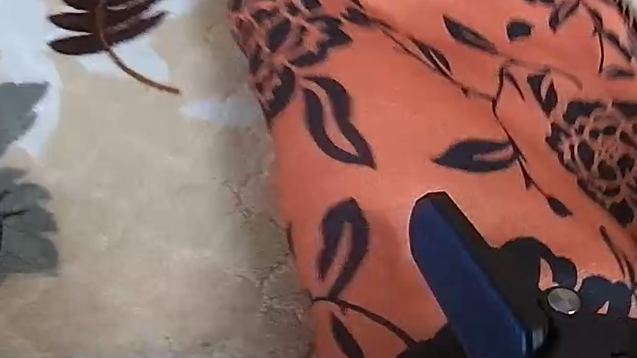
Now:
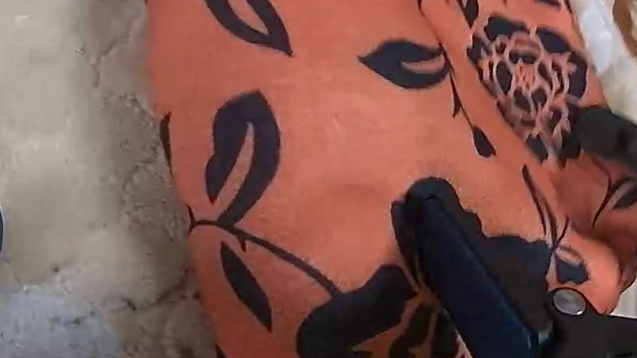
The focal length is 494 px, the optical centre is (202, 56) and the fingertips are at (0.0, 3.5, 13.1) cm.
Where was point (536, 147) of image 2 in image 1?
[620, 212]
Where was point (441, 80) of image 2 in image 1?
[511, 164]
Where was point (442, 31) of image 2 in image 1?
[515, 126]
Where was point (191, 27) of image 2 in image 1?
[302, 156]
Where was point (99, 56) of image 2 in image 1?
[239, 186]
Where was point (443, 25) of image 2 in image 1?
[517, 121]
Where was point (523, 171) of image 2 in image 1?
[600, 229]
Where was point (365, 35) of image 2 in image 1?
[439, 141]
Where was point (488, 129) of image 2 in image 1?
[564, 197]
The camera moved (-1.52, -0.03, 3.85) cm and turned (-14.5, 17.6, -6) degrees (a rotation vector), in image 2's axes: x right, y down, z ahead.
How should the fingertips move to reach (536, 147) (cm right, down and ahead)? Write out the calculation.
Same point in image 1: (620, 212)
Lens distortion: too large to triangulate
Depth ≈ 15.2 cm
Right of the camera ≈ 12.5 cm
Down from the camera ≈ 3.4 cm
Offset = (right, down, depth) - fingertips = (12.5, 3.4, 15.2) - (0.0, 3.5, 13.1) = (12.5, -0.1, 2.1) cm
Would the fingertips close on that exact spot? no
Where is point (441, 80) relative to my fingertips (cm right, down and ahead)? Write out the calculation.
Same point in image 1: (511, 164)
Lens distortion: too large to triangulate
Depth ≈ 11.5 cm
Right of the camera ≈ 6.1 cm
Down from the camera ≈ 0.6 cm
Offset = (right, down, depth) - fingertips = (6.1, 0.6, 11.5) - (0.0, 3.5, 13.1) = (6.1, -2.9, -1.6) cm
Would the fingertips close on that exact spot? no
